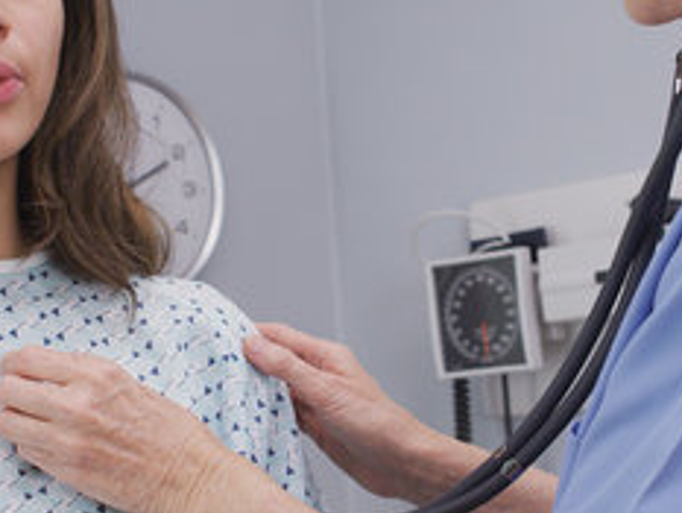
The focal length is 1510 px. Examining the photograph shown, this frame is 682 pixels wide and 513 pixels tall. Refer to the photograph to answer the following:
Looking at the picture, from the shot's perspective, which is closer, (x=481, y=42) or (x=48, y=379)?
(x=48, y=379)

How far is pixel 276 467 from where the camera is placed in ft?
4.07

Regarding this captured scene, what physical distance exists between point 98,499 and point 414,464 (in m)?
0.31

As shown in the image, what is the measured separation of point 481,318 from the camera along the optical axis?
7.58 ft

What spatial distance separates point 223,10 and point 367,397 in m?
1.56

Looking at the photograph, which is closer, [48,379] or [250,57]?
[48,379]

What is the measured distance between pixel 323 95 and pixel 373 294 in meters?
0.41

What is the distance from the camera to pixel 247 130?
8.98 feet

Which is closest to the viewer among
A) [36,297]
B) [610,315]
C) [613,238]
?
[610,315]

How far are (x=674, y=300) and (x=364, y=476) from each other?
0.59 m

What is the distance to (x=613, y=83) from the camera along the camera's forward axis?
229 cm

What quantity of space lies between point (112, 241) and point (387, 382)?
1.41 meters

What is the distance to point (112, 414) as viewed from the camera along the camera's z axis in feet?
3.52

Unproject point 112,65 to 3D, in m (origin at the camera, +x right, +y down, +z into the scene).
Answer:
(-0.20, -0.17, 1.32)

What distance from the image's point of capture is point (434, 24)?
2.60 metres

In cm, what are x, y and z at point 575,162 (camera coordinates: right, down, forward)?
(37, -15, 235)

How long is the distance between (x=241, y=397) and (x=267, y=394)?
0.04 metres

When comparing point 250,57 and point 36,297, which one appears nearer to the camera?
point 36,297

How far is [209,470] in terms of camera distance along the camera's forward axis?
104 centimetres

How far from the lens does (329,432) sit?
1316mm

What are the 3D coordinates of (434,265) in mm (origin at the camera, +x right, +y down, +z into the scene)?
(149, 14, 2391)

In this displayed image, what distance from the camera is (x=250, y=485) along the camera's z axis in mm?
1025

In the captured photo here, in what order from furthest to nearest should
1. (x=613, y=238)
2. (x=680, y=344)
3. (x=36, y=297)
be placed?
(x=613, y=238) → (x=36, y=297) → (x=680, y=344)
